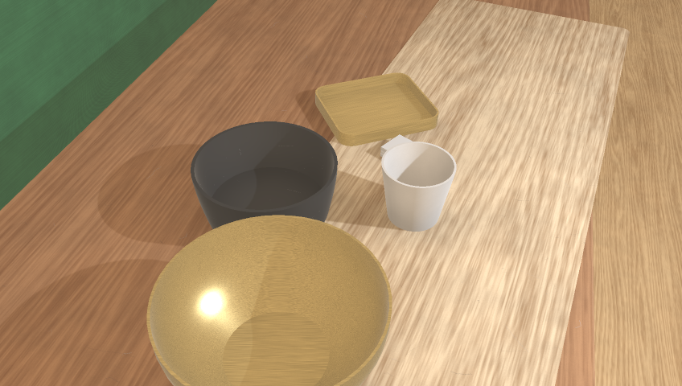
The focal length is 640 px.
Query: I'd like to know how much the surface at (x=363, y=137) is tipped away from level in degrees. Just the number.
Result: 90
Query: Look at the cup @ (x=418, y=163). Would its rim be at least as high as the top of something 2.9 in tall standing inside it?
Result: No.
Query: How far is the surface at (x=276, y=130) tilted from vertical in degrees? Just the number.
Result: 5
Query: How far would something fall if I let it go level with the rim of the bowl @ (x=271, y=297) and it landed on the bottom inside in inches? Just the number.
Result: 2.4
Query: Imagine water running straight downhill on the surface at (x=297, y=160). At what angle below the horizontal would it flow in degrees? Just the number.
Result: 79
